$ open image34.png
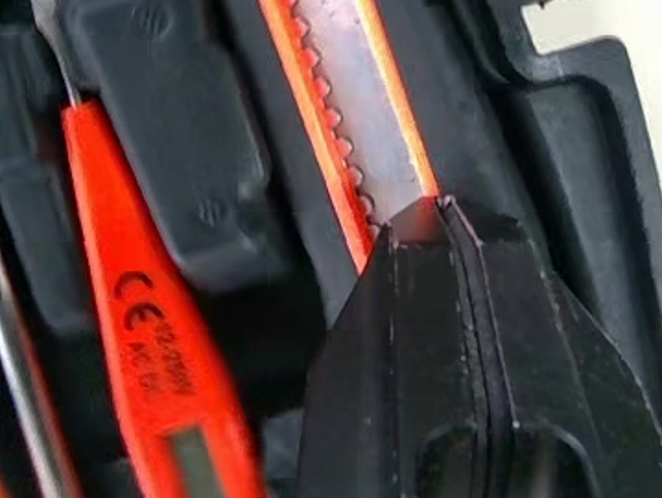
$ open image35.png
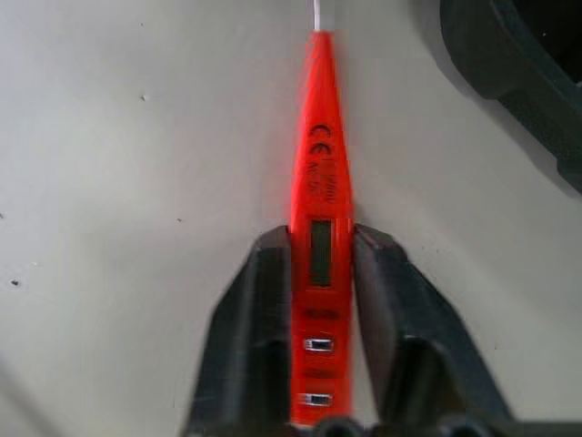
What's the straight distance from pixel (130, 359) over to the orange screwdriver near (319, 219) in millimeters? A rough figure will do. approx. 73 mm
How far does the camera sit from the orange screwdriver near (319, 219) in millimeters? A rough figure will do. approx. 91 mm
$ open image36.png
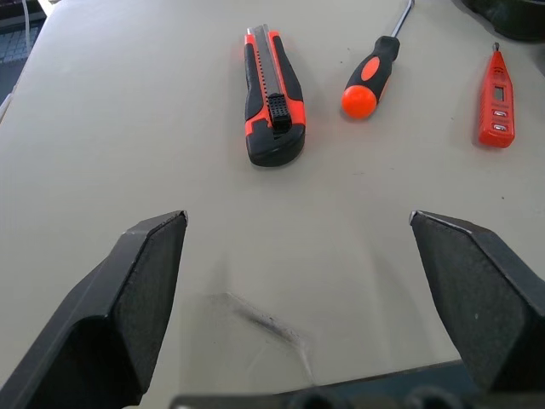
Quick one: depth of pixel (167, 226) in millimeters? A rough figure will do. approx. 88 mm
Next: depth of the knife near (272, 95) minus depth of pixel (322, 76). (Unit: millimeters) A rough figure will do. approx. -37 mm
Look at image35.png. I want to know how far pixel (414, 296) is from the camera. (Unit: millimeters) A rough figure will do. approx. 69 mm
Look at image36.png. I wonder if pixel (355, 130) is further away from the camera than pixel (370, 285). yes
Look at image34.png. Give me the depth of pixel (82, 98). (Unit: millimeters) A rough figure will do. approx. 108 mm
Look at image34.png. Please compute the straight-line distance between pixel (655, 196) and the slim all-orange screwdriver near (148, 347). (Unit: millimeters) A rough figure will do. approx. 76 mm
